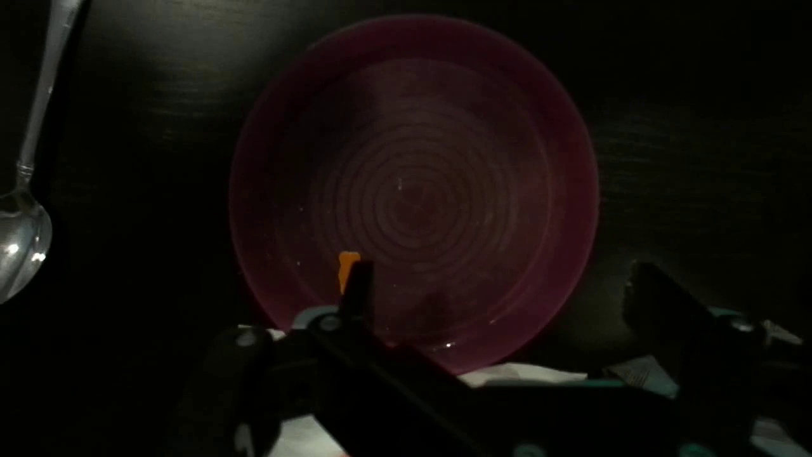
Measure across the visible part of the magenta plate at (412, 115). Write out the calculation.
Physical span ~ 19.6 cm
Edge pixels: (237, 141), (595, 230)
Span in pixels = sqrt((595 - 237)**2 + (230 - 141)**2) = 369 px
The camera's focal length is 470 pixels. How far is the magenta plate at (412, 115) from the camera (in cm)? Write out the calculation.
Distance = focal length * physical span / span in pixels = 470 * 19.6 / 369 = 25.0 cm
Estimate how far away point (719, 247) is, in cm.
27.7
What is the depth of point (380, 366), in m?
0.09
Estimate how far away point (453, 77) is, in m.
0.24
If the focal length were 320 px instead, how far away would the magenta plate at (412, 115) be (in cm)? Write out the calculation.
Distance = focal length * physical span / span in pixels = 320 * 19.6 / 369 = 17.0 cm
